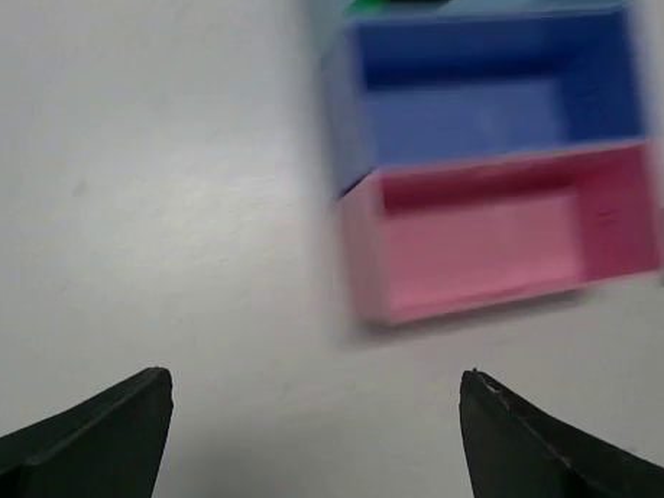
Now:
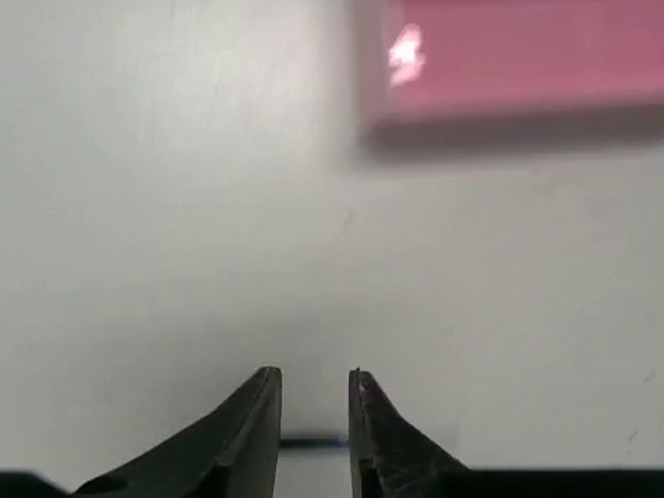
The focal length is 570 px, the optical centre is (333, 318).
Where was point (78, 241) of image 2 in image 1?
hidden
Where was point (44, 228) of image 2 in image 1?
hidden
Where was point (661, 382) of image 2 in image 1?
hidden
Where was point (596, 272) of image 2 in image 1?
hidden
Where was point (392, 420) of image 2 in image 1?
on the gripper
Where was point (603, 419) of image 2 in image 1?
out of view
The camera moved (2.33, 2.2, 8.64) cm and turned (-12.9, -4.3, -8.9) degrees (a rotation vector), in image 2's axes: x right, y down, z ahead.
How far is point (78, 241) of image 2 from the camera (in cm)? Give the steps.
Same point in image 1: hidden, so can't triangulate
Depth ~ 24.6 cm
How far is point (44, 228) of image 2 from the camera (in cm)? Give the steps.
Same point in image 1: hidden, so can't triangulate
Depth ~ 24.3 cm
